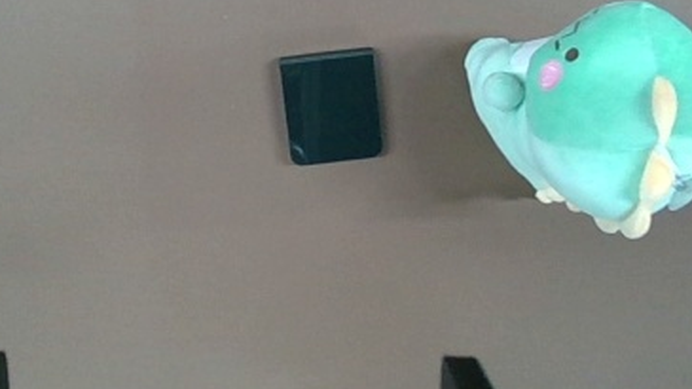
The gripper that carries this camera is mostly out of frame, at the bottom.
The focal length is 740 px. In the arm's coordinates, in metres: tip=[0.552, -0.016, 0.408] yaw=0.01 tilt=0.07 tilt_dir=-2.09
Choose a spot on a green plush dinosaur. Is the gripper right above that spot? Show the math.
Green plush dinosaur: at (605, 112)
Going straight down, the gripper lands at: (279, 90)
Gap right in the picture ≈ 0.177 m
Gap up in the picture ≈ 0.014 m (measured in the arm's xy plane; from this camera angle, the point appears below the landing spot)
Picture right, in the arm's axes = (cos(yaw), sin(yaw)) = (cos(0.01), sin(0.01)) = (1.000, 0.010)
Picture up, in the arm's axes = (-sin(yaw), cos(yaw)) = (-0.010, 1.000)
Move = gap right × picture right + gap up × picture up = 0.177 × (1.000, 0.010) + 0.014 × (-0.010, 1.000) = (0.177, 0.016) m
Target = tip + move = (0.552, -0.016) + (0.177, 0.016) = (0.729, 0.000) m
Distance to move = √(0.177² + 0.016²) = 0.178 m
Lined up (within 0.02 m)? 0.178 ≥ 0.02, so no
